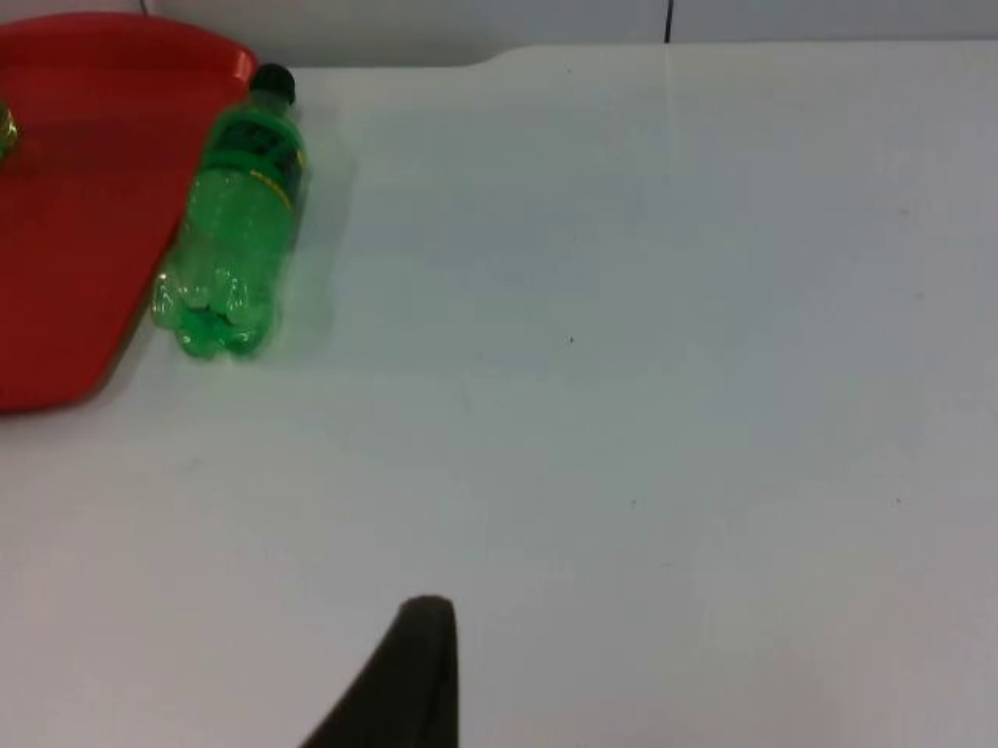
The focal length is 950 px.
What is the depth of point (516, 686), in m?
0.404
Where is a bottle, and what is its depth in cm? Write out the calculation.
Location: (215, 281)
Opposite edges: (188, 199), (294, 224)
Apparent size = √((294 - 188)² + (224 - 199)²) = 109 px
Physical size ≈ 6.2 cm
Depth = focal length × physical size / apparent size = 950 × 6.2 / 109 = 54.0 cm
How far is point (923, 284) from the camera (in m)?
0.554
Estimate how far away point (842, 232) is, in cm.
58.6
